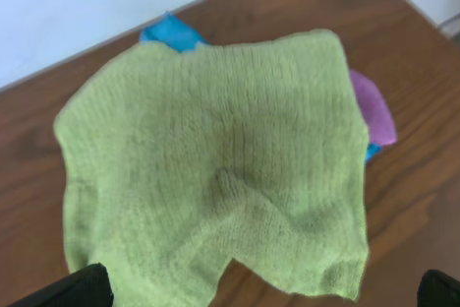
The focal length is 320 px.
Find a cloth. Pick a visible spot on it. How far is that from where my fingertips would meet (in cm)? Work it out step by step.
Where the fingertips would meet: pixel (260, 293), depth ~ 9.5 cm
Cloth: pixel (212, 137), depth ~ 24.0 cm
Forward = object depth - fingertip depth = 24.0 - 9.5 = 14.5 cm
Right of the fingertips ~ -3.6 cm
Down from the fingertips ~ -6.4 cm
Straight-line distance = sqrt(forward**2 + right**2 + down**2) = sqrt(14.5**2 + (-3.6)**2 + (-6.4)**2) = 16.3 cm
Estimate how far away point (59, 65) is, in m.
0.348
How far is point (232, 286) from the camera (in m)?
0.266
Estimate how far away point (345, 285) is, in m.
0.263
